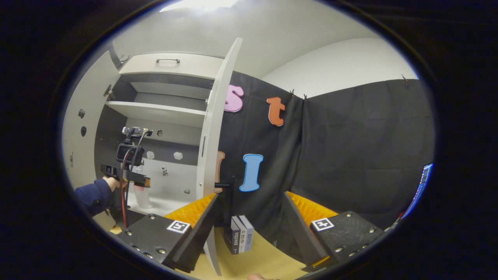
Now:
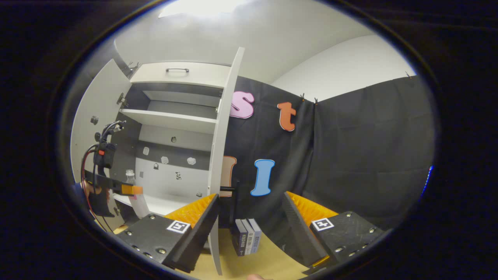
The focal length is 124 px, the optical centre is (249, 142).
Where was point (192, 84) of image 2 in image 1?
[182, 75]
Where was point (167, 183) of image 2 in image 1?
[154, 180]
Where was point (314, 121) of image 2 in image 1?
[303, 117]
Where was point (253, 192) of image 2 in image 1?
[241, 187]
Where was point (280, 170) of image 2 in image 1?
[268, 166]
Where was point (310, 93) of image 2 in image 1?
[299, 89]
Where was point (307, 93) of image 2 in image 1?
[297, 90]
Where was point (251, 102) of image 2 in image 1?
[241, 96]
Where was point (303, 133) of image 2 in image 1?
[291, 129]
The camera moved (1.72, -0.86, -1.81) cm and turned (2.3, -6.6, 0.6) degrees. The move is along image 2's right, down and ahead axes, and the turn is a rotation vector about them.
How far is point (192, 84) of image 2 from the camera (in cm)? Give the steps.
Same point in image 1: (182, 75)
Lens distortion: too large to triangulate
Depth ≈ 43.9 cm
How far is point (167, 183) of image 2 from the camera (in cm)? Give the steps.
Same point in image 1: (154, 180)
Lens distortion: too large to triangulate
Depth ≈ 61.5 cm
